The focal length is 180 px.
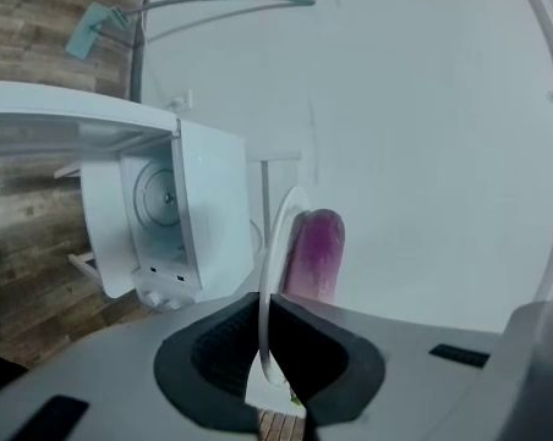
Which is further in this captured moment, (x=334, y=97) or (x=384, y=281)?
(x=384, y=281)

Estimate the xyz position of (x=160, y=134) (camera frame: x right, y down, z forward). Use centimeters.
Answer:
(-21.0, -15.5, 27.7)

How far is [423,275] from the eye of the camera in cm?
57.7

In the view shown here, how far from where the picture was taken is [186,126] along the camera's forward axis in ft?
0.97

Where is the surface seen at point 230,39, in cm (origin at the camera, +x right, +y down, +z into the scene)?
(-16.2, -68.7, 50.0)

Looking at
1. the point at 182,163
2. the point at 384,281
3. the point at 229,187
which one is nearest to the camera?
the point at 182,163

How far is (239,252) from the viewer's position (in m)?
0.53

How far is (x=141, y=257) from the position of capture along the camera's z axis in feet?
1.41

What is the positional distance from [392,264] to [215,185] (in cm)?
62.6

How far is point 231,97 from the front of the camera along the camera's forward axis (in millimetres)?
568

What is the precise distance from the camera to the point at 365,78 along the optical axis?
0.45 m

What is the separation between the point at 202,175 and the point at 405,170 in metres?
0.58

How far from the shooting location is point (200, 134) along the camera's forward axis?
0.34 meters

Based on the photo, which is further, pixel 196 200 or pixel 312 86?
pixel 312 86

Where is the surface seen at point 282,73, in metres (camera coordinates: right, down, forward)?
(0.026, -0.487, 0.507)

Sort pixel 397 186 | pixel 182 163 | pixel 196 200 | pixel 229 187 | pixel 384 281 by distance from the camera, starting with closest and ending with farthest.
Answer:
pixel 182 163, pixel 196 200, pixel 229 187, pixel 397 186, pixel 384 281

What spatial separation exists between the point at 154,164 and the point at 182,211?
236 mm

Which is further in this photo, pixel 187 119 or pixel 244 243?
pixel 187 119

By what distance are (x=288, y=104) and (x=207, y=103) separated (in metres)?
0.32

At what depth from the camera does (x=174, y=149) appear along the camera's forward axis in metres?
0.30

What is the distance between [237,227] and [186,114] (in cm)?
53.1

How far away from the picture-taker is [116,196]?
37.3 cm

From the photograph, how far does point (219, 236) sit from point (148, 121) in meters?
0.29
